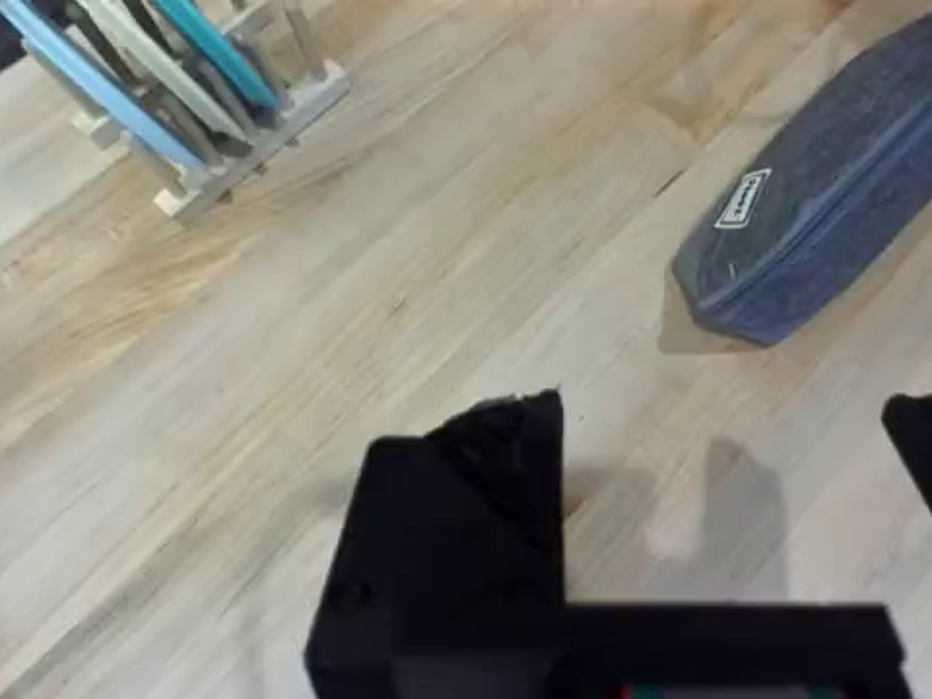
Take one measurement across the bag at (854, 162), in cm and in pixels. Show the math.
Real size ~ 8.5 cm
Edges: (798, 112), (914, 216)
Apparent size = sqrt((914 - 798)**2 + (216 - 112)**2) = 156 px
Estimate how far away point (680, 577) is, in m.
0.37
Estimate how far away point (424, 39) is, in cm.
43.4
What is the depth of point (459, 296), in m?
0.39
